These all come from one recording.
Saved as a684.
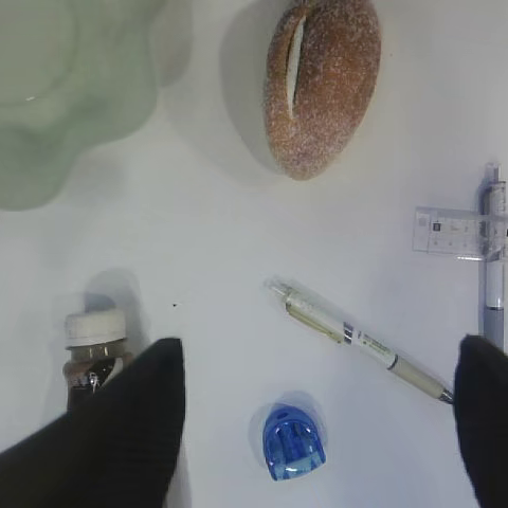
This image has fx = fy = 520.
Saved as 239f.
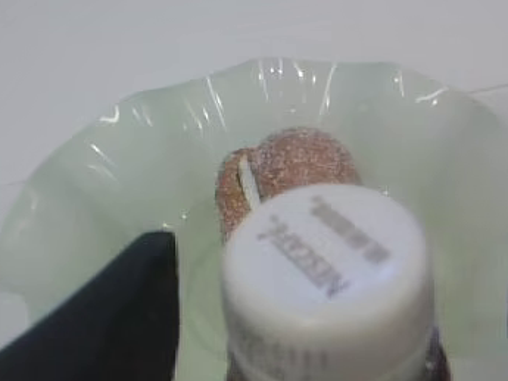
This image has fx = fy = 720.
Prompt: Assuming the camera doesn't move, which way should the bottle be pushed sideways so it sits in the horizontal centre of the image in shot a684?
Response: right

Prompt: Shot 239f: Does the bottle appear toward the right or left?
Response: right

